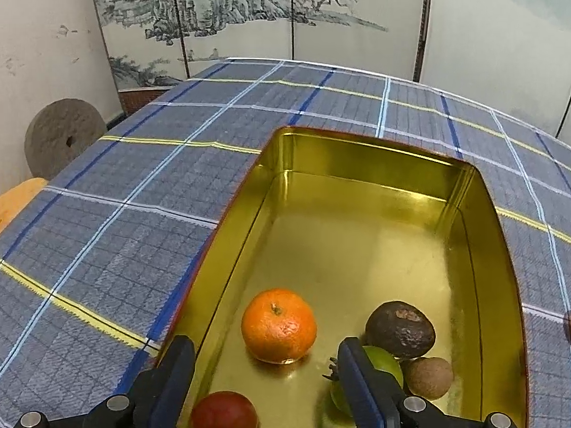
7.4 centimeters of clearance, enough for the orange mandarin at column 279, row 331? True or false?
True
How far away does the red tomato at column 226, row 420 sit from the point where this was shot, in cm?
12.7 centimeters
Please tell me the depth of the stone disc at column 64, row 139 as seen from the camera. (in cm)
117.2 centimeters
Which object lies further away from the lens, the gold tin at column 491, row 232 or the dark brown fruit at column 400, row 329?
The gold tin
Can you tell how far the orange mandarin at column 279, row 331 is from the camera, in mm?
151 millimeters
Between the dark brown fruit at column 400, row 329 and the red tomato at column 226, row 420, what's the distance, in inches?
3.9 inches
